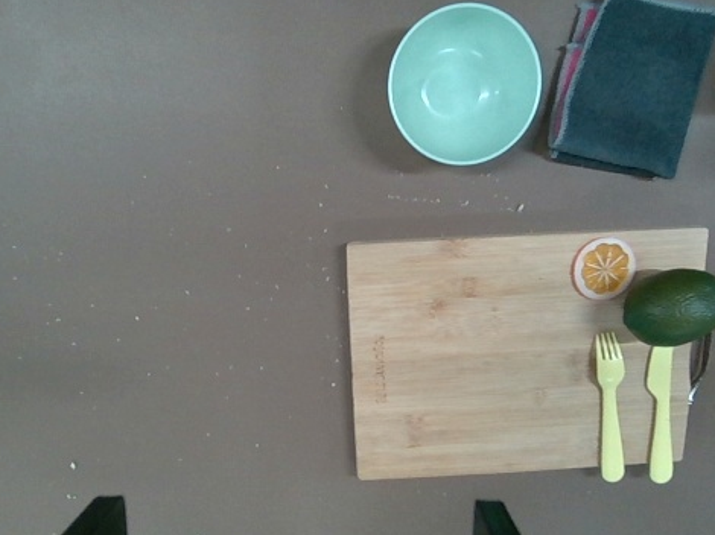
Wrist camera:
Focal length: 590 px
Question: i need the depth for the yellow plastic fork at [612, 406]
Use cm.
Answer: About 56.4cm.

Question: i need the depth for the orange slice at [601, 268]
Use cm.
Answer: About 53.8cm.

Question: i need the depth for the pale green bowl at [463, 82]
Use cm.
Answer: About 50.7cm.

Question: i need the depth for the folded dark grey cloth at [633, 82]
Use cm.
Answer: About 50.8cm.

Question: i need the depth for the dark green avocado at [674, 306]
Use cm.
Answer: About 49.1cm.

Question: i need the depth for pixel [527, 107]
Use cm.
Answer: About 48.1cm.

